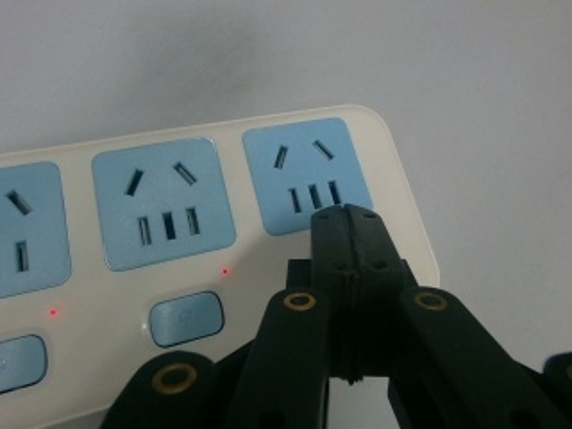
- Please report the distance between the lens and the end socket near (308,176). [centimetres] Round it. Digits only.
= 12
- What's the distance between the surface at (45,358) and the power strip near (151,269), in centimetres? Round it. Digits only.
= 3
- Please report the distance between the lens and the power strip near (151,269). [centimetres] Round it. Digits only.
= 10
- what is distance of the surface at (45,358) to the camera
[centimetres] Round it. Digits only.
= 9
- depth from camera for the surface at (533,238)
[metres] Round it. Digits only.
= 0.16
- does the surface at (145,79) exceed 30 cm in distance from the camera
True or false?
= False
